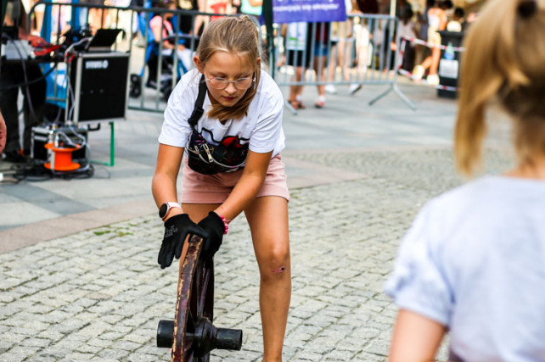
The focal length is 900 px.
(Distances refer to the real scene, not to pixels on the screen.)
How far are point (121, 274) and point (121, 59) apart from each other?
122 inches

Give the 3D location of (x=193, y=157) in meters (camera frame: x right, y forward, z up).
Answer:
(-0.29, 3.36, 0.09)

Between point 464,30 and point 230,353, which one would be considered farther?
point 464,30

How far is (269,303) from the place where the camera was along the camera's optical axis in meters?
3.46

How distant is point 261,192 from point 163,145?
0.46m

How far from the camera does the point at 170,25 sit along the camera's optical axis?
43.3 ft

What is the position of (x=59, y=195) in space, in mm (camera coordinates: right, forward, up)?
(-1590, 6684, -108)

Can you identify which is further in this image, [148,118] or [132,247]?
[148,118]

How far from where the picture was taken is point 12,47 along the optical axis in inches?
289

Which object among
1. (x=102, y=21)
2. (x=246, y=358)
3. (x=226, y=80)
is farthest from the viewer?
(x=102, y=21)

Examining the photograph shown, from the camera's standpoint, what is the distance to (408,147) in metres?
10.2

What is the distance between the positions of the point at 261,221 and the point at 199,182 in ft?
0.99

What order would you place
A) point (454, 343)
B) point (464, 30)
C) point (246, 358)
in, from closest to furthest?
point (454, 343) < point (246, 358) < point (464, 30)

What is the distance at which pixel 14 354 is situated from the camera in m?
3.70

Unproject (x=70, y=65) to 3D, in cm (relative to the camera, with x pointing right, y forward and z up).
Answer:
(-165, 731, 94)

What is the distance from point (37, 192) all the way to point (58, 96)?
1.29m

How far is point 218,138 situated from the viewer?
327 centimetres

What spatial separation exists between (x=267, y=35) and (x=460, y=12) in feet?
31.5

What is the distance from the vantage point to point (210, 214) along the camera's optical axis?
2989mm

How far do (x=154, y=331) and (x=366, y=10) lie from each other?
544 inches

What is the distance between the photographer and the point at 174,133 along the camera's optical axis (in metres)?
3.20

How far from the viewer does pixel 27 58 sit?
728 centimetres

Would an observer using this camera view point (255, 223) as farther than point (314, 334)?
No
